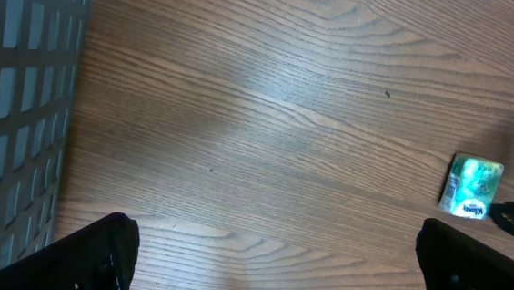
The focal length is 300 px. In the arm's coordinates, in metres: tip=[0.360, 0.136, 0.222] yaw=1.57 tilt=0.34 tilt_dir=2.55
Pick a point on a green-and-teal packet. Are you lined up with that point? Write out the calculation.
Green-and-teal packet: at (475, 175)
Spot straight below the gripper: (233, 121)
Error right in the picture ~ 0.288 m
Error up in the picture ~ -0.068 m
Picture right, in the arm's axes = (cos(yaw), sin(yaw)) = (cos(1.57), sin(1.57)) = (0.001, 1.000)
Picture up, in the arm's axes = (-sin(yaw), cos(yaw)) = (-1.000, 0.001)
Move = error right * picture right + error up * picture up = 0.288 * (0.001, 1.000) + (-0.068) * (-1.000, 0.001) = (0.068, 0.288) m
New position = tip + move = (0.360, 0.136) + (0.068, 0.288) = (0.428, 0.424) m
Distance to move = sqrt(0.068**2 + 0.288**2) = 0.296 m
Lined up (within 0.02 m)? 0.296 >= 0.02, so no
